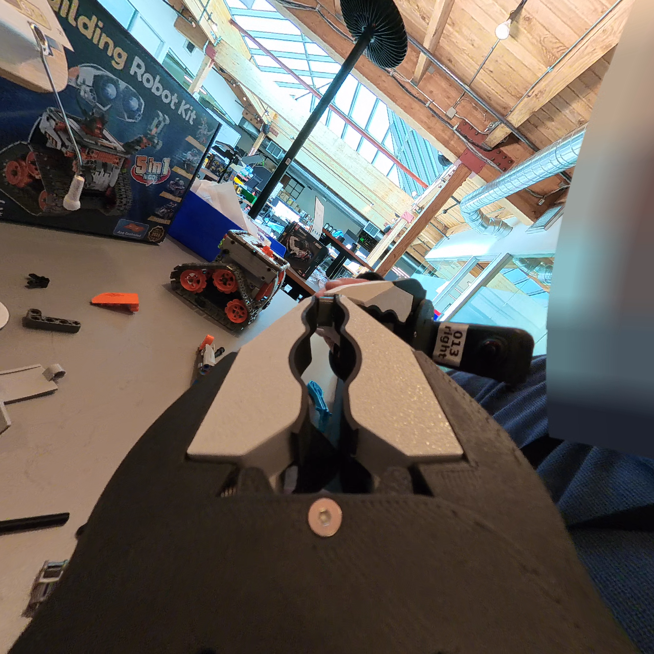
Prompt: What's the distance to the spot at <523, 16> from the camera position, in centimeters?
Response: 238.1 cm

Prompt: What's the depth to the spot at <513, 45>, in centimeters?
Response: 262.4 cm

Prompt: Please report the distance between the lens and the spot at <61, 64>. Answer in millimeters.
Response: 199 mm

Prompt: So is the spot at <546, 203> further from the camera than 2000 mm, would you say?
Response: yes

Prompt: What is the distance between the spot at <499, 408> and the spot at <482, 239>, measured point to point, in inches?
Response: 202.2 in

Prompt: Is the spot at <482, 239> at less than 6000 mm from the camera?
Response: yes

